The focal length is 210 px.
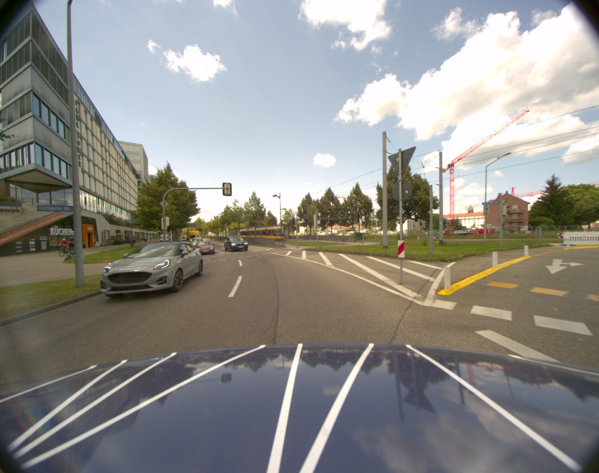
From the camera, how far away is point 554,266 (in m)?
8.07

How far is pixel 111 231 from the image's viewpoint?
4911cm

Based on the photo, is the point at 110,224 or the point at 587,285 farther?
the point at 110,224

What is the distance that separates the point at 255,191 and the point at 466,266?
3038 centimetres

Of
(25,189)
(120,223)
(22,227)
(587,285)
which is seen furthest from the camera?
(120,223)

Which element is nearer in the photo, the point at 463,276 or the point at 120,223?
the point at 463,276

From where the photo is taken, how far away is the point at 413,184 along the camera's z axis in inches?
1362

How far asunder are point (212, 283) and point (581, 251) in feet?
69.7

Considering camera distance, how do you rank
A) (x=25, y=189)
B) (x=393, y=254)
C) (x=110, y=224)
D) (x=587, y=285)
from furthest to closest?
(x=110, y=224)
(x=25, y=189)
(x=393, y=254)
(x=587, y=285)

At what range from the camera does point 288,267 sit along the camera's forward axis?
10.6 metres

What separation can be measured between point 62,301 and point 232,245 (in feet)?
51.0

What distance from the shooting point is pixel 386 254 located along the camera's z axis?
12.1 metres

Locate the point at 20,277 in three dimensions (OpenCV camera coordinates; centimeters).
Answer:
(-1376, 188, 1032)

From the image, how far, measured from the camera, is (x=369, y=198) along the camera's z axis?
44794mm

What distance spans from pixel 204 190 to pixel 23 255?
24.1 metres

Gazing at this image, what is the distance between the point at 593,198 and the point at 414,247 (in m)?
101

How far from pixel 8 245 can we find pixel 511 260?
40.2 metres

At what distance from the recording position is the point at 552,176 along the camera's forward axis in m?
68.2

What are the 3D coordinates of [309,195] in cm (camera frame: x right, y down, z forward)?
(255, -1293, 6275)

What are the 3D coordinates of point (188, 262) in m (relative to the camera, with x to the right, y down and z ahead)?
(-3.95, 0.84, 7.39)

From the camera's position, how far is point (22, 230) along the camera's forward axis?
22391 millimetres

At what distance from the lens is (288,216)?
4822 cm

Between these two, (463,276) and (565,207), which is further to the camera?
(565,207)
